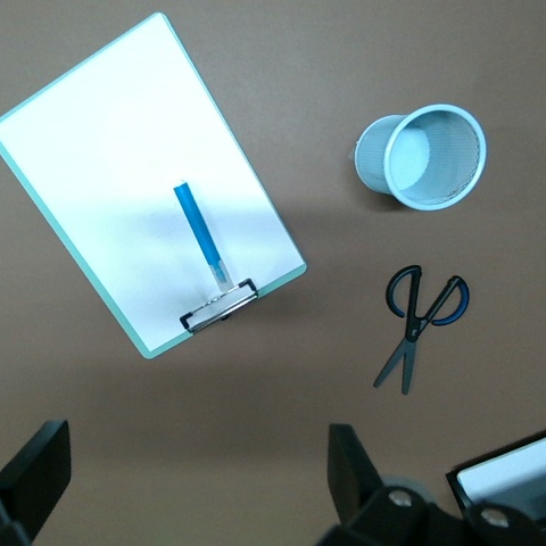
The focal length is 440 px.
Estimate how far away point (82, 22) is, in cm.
43.6
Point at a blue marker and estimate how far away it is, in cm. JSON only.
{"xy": [198, 224], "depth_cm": 47.3}
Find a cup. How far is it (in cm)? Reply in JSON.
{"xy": [423, 158], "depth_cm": 46.7}
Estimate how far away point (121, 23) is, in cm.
43.7
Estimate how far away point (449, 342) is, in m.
0.532
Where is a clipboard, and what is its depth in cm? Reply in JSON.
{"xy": [130, 125], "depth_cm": 46.0}
